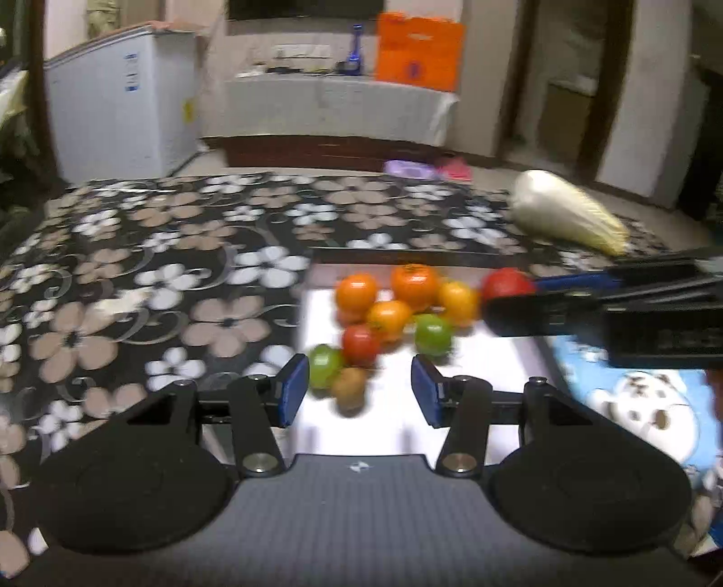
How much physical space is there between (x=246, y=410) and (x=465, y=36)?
2.222 m

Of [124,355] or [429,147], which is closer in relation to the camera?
[124,355]

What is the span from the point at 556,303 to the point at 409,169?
5.362 feet

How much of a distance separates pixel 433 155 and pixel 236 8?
4.912 feet

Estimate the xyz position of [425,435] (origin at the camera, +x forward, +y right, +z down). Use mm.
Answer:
(199, 41, 98)

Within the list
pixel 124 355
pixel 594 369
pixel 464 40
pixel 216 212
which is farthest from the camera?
pixel 464 40

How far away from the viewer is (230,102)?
4.827ft

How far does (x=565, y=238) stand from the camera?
432 millimetres

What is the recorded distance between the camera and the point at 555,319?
4.73 inches

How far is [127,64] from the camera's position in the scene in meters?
1.066

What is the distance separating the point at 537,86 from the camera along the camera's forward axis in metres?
2.689

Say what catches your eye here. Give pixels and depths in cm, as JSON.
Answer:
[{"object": "cabbage", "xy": [565, 216], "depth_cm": 39.8}, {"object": "blue plate", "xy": [632, 397], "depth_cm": 21.6}, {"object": "tray", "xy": [393, 433], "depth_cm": 19.9}]

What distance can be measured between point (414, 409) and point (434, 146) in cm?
170.9

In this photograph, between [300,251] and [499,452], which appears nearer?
[499,452]

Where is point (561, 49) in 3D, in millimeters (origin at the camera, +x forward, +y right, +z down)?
(2358, 2045, -2396)

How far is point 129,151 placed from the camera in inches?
53.78

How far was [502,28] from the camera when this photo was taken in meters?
1.500

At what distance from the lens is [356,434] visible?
197 millimetres
